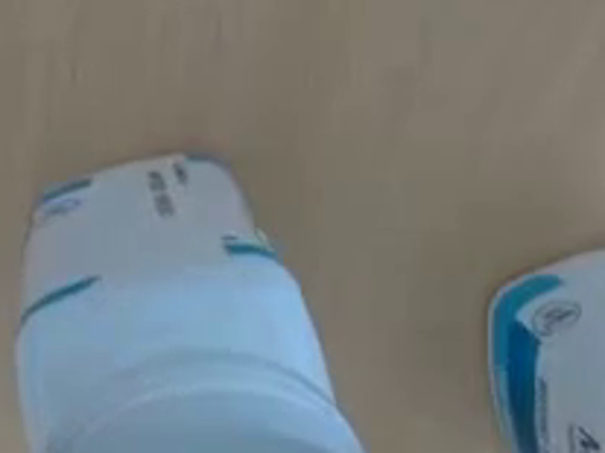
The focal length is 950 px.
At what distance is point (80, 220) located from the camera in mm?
144

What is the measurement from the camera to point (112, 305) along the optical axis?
11.7cm

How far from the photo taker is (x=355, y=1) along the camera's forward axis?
0.165 meters

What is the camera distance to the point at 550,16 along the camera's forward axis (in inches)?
6.88

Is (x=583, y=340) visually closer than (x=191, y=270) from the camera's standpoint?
No

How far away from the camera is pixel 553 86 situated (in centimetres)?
17.9

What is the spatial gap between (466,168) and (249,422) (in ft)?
0.319

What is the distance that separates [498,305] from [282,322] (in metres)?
0.080

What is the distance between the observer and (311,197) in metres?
0.173

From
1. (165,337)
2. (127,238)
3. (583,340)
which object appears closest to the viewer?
(165,337)

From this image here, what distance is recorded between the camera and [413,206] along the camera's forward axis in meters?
0.179

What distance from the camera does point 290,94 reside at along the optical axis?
16.6cm

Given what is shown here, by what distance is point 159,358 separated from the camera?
0.340 feet

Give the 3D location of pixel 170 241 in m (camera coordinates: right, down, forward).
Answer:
(-0.019, 0.002, 0.133)

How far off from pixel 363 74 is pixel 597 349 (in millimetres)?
60

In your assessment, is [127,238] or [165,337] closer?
[165,337]

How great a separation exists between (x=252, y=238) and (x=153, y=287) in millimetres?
25

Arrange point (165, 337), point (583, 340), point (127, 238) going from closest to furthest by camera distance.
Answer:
point (165, 337)
point (127, 238)
point (583, 340)

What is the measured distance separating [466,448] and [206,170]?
8.5 centimetres

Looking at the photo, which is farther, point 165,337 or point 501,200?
point 501,200

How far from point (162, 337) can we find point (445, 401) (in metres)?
0.099

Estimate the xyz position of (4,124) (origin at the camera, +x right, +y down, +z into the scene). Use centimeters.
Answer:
(-5.0, -1.7, 15.4)

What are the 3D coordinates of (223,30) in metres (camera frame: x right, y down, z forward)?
(-0.014, -0.032, 0.160)
